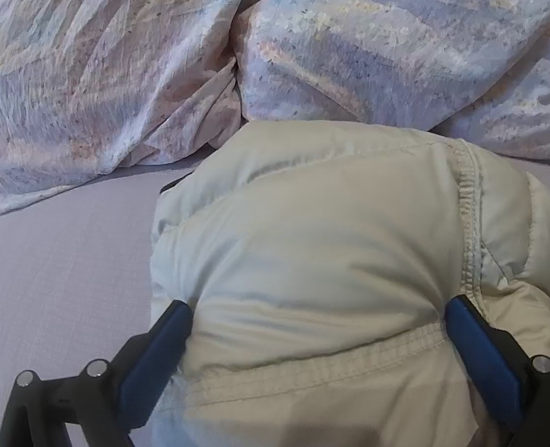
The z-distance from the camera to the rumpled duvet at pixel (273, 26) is 9.0 inches.
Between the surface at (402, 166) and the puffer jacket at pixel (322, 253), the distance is 1.8 inches.
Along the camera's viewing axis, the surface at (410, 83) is 9.3 inches out.
